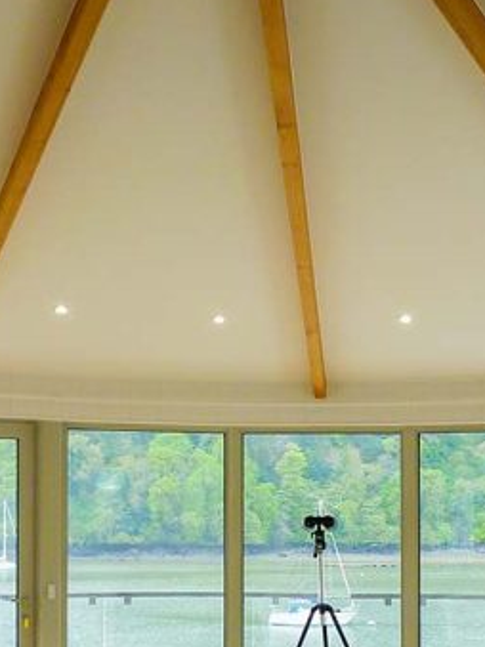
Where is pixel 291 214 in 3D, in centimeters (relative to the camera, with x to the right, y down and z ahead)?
(22, -50, 638)

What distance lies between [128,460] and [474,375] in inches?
85.3

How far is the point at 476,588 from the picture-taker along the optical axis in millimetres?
8281

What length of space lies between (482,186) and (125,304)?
2144mm

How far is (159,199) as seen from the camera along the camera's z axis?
6.47 metres

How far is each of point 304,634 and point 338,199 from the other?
2583mm

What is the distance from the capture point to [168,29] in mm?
5395

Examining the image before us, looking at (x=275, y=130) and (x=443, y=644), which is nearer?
(x=275, y=130)

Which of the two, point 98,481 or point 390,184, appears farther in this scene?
point 98,481

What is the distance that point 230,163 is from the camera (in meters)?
6.25

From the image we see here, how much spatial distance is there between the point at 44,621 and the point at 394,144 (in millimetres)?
3836

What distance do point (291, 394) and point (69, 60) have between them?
3539 millimetres

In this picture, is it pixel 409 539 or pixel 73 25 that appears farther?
pixel 409 539

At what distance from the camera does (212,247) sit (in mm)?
6898

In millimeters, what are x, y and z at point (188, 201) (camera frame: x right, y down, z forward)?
(-252, -569, 6504)

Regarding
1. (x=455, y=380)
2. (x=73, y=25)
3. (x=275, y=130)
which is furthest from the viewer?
(x=455, y=380)

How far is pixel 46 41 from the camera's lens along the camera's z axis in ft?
17.4

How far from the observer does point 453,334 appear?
7679 millimetres

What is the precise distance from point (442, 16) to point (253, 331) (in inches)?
116

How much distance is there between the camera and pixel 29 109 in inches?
226

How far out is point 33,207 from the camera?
6.45m

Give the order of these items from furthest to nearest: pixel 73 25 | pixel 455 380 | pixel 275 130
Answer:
pixel 455 380 → pixel 275 130 → pixel 73 25

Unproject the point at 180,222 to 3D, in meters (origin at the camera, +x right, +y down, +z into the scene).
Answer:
(-0.30, -0.48, 6.66)
